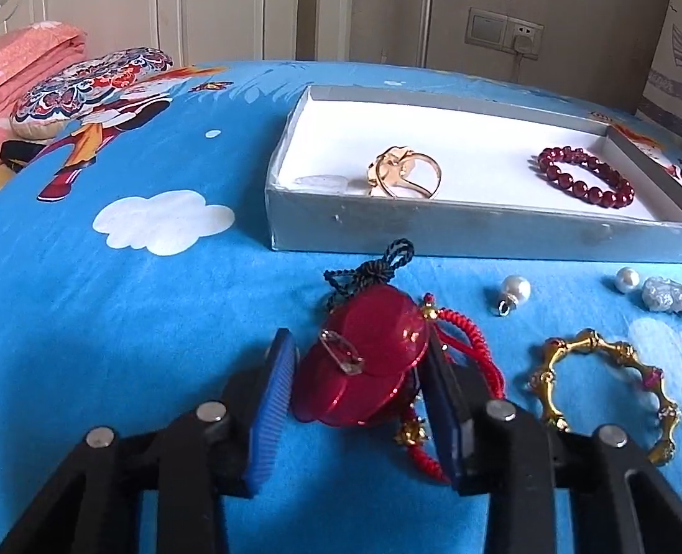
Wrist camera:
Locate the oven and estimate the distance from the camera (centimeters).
No oven in view, so I can't say.
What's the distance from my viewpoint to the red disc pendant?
10 cm or so.
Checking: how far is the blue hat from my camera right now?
I can't find the blue hat in this picture.
